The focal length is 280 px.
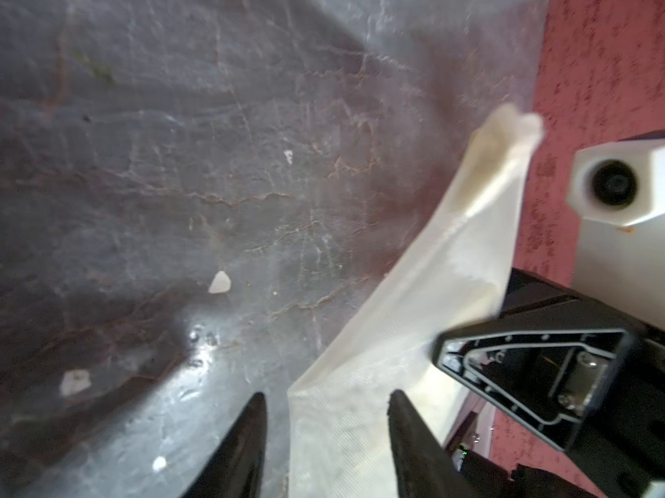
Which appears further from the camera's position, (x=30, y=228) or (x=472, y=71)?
(x=472, y=71)

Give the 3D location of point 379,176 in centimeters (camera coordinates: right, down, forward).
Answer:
(3.0, -4.4, 18.1)

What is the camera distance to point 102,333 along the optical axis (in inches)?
3.24

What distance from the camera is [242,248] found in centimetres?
11.4

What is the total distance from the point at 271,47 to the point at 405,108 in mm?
113

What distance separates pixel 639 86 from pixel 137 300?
75.7 centimetres

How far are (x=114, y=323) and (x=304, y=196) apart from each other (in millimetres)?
86

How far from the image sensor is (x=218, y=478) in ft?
0.202

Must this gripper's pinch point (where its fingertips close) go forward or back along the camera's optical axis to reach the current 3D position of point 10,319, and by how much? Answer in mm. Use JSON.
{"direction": "back", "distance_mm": 28}

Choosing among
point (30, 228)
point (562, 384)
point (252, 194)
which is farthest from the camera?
point (562, 384)

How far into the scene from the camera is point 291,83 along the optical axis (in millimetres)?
121

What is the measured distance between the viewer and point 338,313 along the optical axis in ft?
0.551

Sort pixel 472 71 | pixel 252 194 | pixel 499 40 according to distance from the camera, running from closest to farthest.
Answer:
1. pixel 252 194
2. pixel 472 71
3. pixel 499 40

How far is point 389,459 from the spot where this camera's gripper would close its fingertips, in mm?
68

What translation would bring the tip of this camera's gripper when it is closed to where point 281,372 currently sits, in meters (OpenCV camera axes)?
(-0.024, 0.008, 0.044)

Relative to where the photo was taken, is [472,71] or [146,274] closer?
[146,274]

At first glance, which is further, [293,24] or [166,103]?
[293,24]

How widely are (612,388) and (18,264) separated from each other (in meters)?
0.219

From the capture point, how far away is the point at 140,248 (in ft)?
0.285

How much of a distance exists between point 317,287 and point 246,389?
0.183 feet

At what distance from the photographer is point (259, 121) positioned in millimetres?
112

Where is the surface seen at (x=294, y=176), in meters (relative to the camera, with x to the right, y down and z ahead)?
(-0.018, -0.031, 0.129)

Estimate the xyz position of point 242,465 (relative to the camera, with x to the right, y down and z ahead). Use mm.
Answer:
(-22, 50, 68)

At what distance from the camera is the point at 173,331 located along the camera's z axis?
0.098 meters

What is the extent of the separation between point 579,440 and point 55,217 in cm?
21.6

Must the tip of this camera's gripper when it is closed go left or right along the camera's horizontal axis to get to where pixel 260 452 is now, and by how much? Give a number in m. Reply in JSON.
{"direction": "left", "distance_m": 0.021}

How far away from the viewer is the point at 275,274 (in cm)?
12.8
